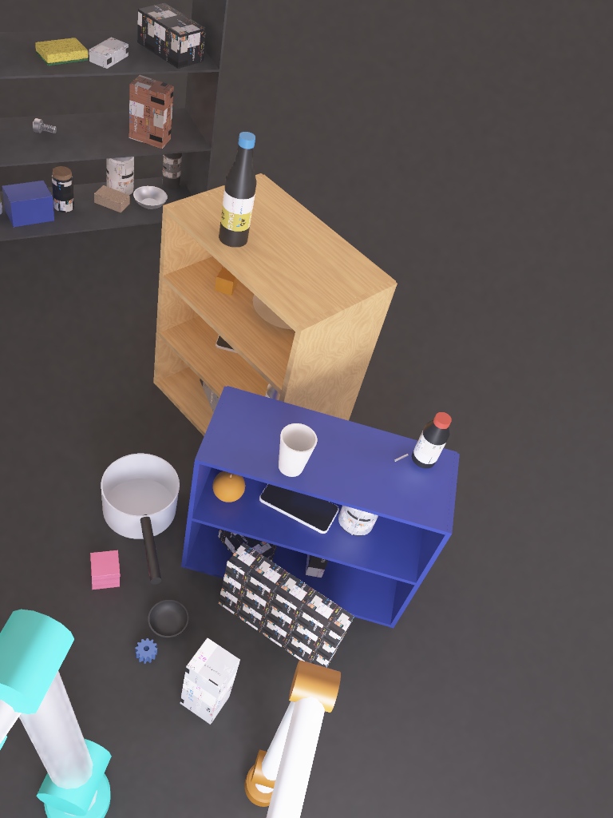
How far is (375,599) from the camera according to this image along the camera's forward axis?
170.0cm

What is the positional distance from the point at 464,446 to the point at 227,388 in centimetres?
82.0

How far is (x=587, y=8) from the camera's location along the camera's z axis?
4.577 meters

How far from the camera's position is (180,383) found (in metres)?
2.004

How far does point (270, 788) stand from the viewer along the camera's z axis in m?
1.331

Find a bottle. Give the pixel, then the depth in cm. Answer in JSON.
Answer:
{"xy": [432, 441], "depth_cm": 141.1}

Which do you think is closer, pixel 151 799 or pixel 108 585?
pixel 151 799

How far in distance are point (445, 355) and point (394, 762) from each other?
1.200m

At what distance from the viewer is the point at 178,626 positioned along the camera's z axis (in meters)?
1.579

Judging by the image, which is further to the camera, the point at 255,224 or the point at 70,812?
the point at 255,224

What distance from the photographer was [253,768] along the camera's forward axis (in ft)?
4.588

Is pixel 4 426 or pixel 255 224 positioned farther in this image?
pixel 4 426

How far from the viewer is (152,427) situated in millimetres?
1909

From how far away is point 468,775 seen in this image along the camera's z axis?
1.496 meters

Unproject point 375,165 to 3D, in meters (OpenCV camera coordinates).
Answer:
(0.266, -0.937, 2.933)

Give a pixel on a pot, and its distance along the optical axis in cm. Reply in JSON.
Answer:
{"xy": [140, 496], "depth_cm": 176.7}

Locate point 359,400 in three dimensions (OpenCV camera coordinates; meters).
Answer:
(0.147, -0.023, 2.104)

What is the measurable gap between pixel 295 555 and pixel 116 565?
40.0 cm

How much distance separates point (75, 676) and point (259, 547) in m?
0.443
